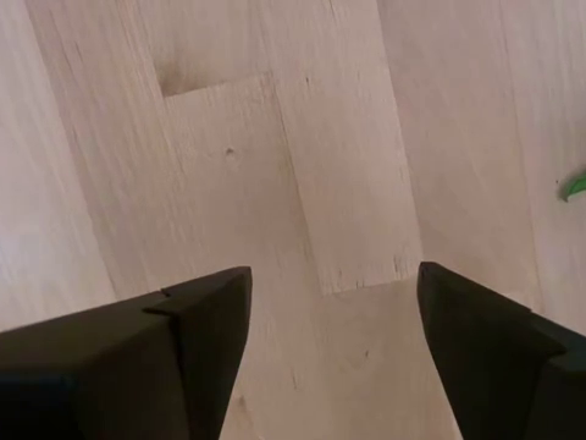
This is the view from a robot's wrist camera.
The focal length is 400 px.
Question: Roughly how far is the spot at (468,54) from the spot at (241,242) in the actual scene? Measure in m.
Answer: Approximately 0.121 m.

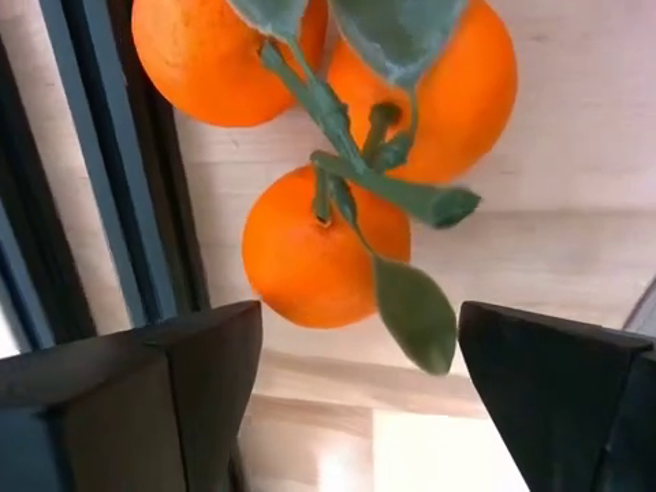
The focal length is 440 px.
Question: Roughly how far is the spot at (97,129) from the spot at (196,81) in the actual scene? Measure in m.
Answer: Approximately 0.053 m.

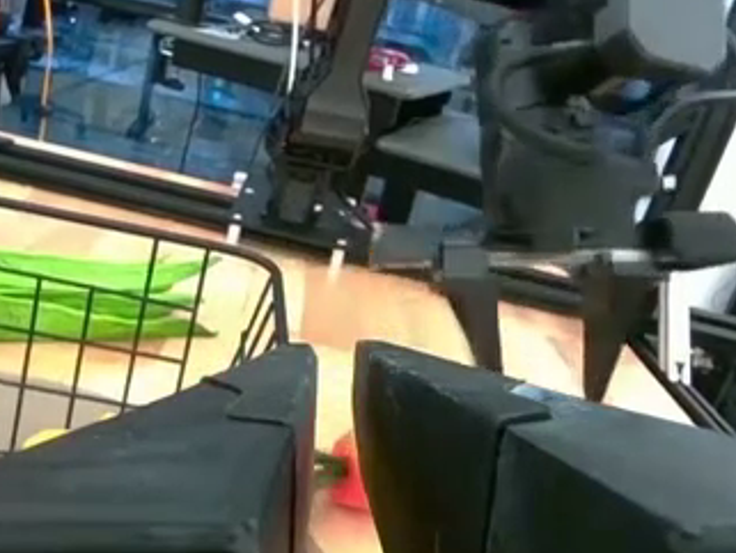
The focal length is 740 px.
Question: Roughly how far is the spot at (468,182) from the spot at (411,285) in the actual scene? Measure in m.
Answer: Approximately 0.503 m.

